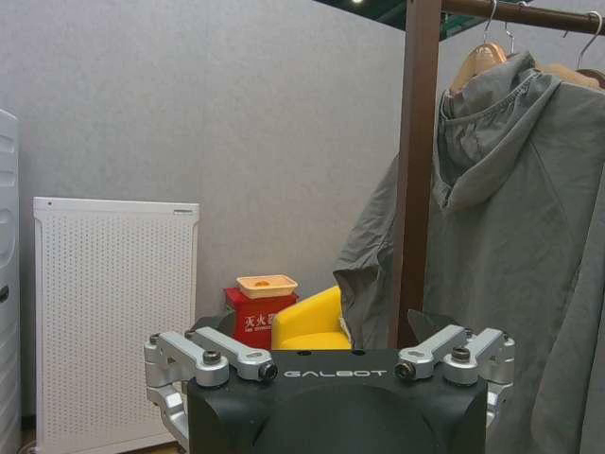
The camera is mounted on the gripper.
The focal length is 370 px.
measured depth of the spot at pixel <83, 373> = 5 feet
measured depth of the spot at pixel <252, 109> = 6 feet
measured depth of the spot at pixel <153, 238> = 5 feet
